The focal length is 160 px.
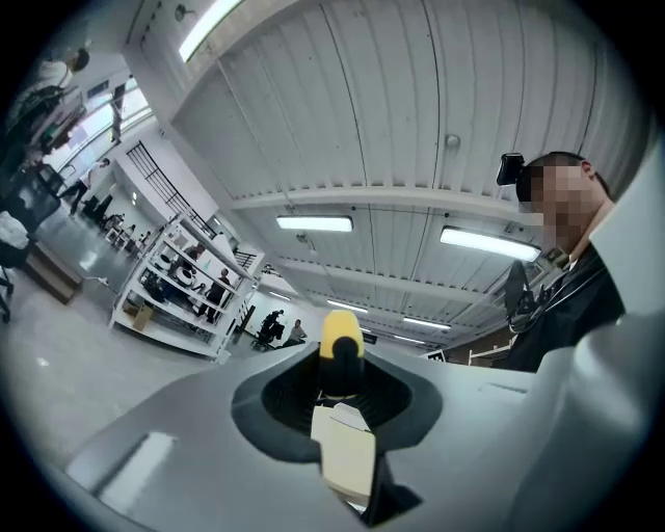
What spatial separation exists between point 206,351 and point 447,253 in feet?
14.425

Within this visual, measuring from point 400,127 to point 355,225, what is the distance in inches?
56.08

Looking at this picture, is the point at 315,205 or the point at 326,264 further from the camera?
the point at 326,264

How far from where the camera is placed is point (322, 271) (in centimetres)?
365.7

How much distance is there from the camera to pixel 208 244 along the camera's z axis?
2.279 meters

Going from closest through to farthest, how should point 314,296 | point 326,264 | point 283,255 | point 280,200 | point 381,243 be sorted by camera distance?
point 280,200, point 381,243, point 326,264, point 283,255, point 314,296

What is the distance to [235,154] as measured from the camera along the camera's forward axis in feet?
5.916

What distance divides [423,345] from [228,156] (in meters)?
7.662

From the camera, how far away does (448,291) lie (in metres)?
2.578

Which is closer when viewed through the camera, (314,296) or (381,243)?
(381,243)

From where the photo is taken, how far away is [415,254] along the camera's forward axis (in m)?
2.308

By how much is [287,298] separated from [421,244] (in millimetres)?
4888

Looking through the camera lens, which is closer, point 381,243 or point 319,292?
point 381,243

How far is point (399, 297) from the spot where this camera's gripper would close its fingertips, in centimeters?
401.1

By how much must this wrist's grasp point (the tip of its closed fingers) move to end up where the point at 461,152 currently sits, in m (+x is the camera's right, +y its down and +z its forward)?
(1.136, -1.050, 0.860)

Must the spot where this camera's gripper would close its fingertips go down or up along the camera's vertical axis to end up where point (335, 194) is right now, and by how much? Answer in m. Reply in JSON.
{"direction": "up", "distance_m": 0.873}

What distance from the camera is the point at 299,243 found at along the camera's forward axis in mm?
3286

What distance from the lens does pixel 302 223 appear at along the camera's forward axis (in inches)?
82.30

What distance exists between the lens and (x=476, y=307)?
8.977ft

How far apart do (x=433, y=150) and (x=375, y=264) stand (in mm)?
2128

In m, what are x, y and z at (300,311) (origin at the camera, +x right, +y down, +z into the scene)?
(-1.122, 1.657, 5.363)

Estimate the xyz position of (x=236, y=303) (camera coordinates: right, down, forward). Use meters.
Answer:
(-2.125, 0.875, 3.102)

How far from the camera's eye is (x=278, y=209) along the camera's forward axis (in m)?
2.577

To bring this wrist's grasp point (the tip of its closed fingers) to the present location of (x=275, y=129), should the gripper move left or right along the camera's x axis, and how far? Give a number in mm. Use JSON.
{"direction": "left", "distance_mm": 647}

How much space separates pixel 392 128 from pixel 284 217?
66.65 inches

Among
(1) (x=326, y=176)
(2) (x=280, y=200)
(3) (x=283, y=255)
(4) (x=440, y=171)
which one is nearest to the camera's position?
(4) (x=440, y=171)

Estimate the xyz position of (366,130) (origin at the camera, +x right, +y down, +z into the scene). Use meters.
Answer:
(0.311, -1.242, 1.172)
